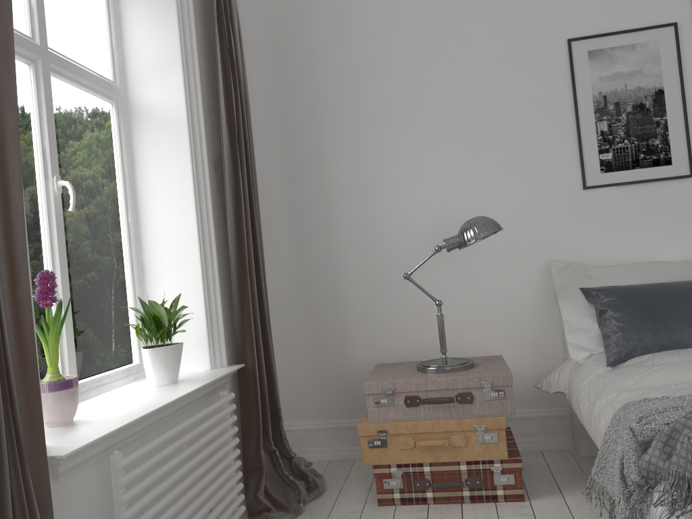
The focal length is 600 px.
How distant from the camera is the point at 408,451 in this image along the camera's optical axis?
2.64 m

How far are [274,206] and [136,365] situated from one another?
1.26m

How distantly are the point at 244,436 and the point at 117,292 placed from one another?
2.81 ft

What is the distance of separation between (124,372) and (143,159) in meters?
0.95

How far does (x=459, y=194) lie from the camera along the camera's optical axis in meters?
3.31

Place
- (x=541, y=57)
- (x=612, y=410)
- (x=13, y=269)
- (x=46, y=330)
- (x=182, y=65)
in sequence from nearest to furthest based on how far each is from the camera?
(x=13, y=269) → (x=46, y=330) → (x=612, y=410) → (x=182, y=65) → (x=541, y=57)

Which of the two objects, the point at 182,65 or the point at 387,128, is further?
the point at 387,128

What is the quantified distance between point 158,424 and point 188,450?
0.46 feet

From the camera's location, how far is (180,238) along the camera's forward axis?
2701 mm

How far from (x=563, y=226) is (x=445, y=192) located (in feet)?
2.15

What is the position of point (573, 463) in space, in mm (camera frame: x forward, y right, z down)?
(2969, 1127, 1009)

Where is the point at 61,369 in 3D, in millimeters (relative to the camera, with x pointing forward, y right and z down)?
(2141, -1015, 395)

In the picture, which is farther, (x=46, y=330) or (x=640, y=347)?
(x=640, y=347)

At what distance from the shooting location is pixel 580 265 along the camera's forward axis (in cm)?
307

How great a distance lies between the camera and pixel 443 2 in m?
3.32

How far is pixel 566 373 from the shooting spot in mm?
2921

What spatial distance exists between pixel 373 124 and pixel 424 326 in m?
1.18

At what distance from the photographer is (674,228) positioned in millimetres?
3121

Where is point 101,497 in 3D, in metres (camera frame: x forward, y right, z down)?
(1.74, -0.71, 0.69)

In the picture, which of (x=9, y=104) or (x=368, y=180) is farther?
(x=368, y=180)

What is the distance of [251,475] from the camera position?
2.69 metres

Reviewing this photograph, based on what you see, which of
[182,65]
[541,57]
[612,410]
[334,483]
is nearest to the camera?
[612,410]

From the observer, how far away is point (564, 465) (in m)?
2.94
